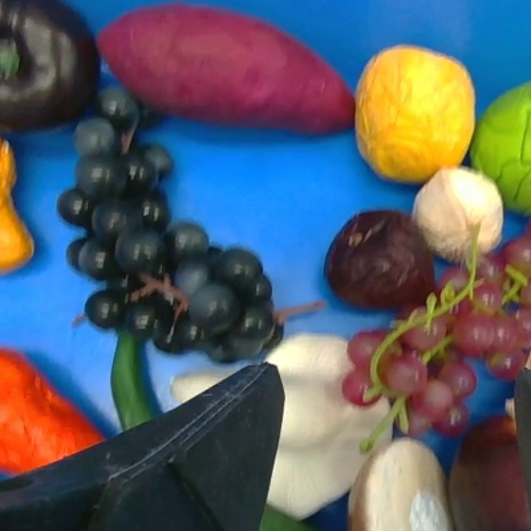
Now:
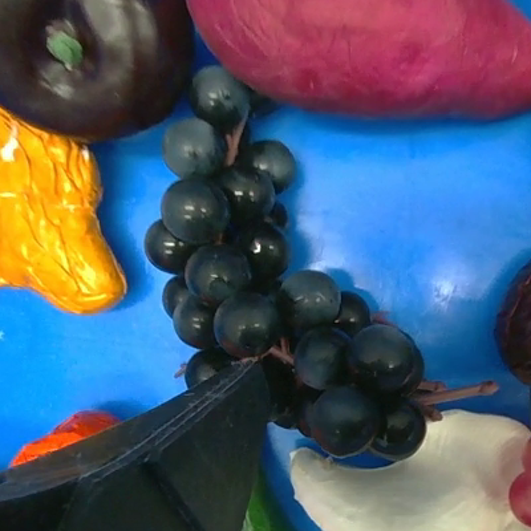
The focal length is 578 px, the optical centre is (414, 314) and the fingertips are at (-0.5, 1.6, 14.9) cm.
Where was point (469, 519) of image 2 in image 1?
[313, 414]
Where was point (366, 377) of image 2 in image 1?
[229, 279]
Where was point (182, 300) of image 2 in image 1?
[85, 247]
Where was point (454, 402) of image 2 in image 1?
[296, 318]
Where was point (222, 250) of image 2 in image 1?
[120, 203]
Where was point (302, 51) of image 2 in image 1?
[179, 72]
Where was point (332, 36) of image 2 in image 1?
[200, 64]
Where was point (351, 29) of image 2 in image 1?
[213, 60]
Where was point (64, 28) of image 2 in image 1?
[8, 48]
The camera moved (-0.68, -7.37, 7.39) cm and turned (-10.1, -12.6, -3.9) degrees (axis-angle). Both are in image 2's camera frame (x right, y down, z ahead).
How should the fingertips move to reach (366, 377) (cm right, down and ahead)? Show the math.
In image 1: (229, 279)
Lens distortion: small
Corrected for the turn = (229, 279) rotated by (10.1, 12.6, 3.9) degrees = (365, 170)
Shift in y = 170 - 377 = -207 px
Pixels from centre = 170 - 314 = -144 px
Depth = (focal length * move down - pixels from centre * move ahead) / shift = (578 * (-7.37) - (-144) * 7.39) / (-207) = (-4259.86 - (-1064.16)) / (-207) = -3195.7 / (-207) = 15.4 cm
Right of the camera = (x - centre x) * depth / focal length = (366 - 414) * 15.4 / 578 = -1.3 cm
Down from the camera = (y - centre y) * depth / focal length = (377 - 314) * 15.4 / 578 = 1.7 cm
Offset = (right, down, depth) - fingertips = (-1.3, 1.7, 15.4) - (-0.5, 1.6, 14.9) = (-0.8, 0.1, 0.5) cm
Between the fingers? yes
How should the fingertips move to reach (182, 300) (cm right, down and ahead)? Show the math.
In image 1: (85, 247)
Lens distortion: small
Corrected for the turn = (85, 247) rotated by (10.1, 12.6, 3.9) degrees = (236, 134)
Shift in y = 134 - 300 = -166 px
Pixels from centre = 134 - 314 = -180 px
Depth = (focal length * move down - pixels from centre * move ahead) / shift = (578 * (-7.37) - (-180) * 7.39) / (-166) = (-4259.86 - (-1330.2)) / (-166) = -2929.66 / (-166) = 17.6 cm
Right of the camera = (x - centre x) * depth / focal length = (182 - 414) * 17.6 / 578 = -7.1 cm
Down from the camera = (y - centre y) * depth / focal length = (300 - 314) * 17.6 / 578 = -0.4 cm
Offset = (right, down, depth) - fingertips = (-7.1, -0.4, 17.6) - (-0.5, 1.6, 14.9) = (-6.6, -2.0, 2.7) cm
Between the fingers? no
